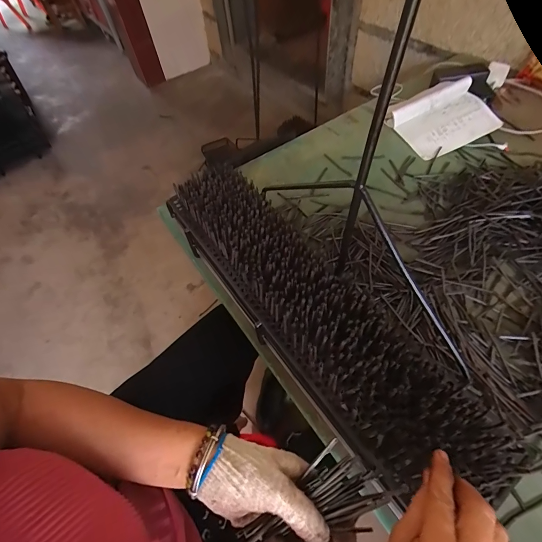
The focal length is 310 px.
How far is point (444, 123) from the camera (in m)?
0.70
